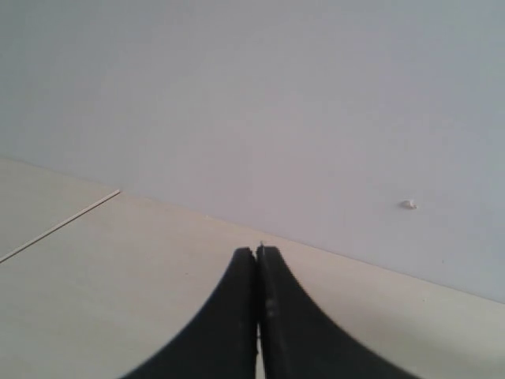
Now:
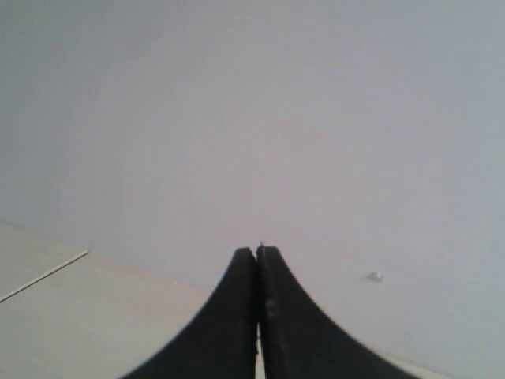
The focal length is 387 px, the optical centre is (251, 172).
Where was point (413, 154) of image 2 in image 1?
[452, 72]
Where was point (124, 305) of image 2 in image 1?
[156, 240]
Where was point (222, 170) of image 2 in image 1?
[245, 103]
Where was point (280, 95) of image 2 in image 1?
[304, 15]
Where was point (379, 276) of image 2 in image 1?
[411, 204]
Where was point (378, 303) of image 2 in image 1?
[410, 232]
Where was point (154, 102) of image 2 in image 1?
[168, 32]
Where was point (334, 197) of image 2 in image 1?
[364, 125]
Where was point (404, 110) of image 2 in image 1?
[444, 22]
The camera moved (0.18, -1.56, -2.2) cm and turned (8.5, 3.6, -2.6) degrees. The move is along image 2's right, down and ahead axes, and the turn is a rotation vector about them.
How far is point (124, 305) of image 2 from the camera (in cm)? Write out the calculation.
Same point in image 1: (156, 240)
Lens distortion: small
Corrected for the turn = (156, 240) rotated by (-8.5, -3.6, 2.6) degrees = (121, 298)
Shift in y = 298 - 305 = -7 px, too small to triangulate
Estimated depth ≈ 59.5 cm
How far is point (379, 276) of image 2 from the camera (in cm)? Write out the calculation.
Same point in image 1: (411, 204)
Lens distortion: small
Corrected for the turn = (411, 204) rotated by (-8.5, -3.6, 2.6) degrees = (384, 268)
Shift in y = 268 - 276 = -8 px, too small to triangulate
Estimated depth ≈ 64.5 cm
